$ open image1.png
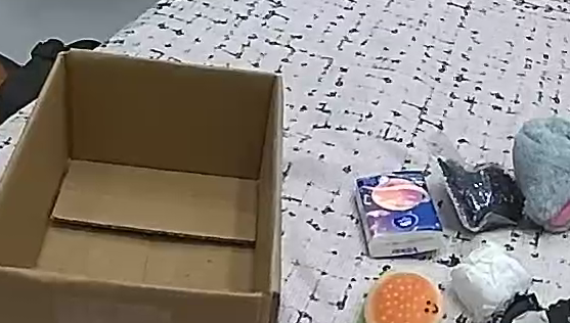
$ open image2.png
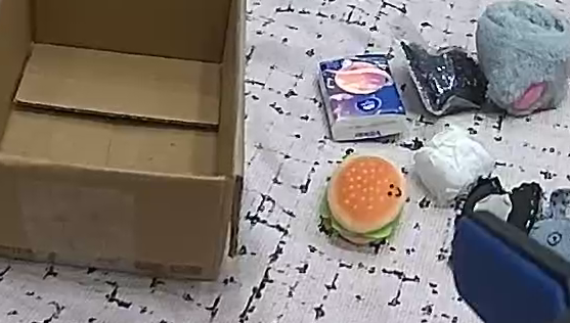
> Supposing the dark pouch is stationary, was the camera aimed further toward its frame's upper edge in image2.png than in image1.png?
no
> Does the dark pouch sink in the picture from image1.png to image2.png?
no
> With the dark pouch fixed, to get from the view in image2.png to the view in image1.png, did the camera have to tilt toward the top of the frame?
yes
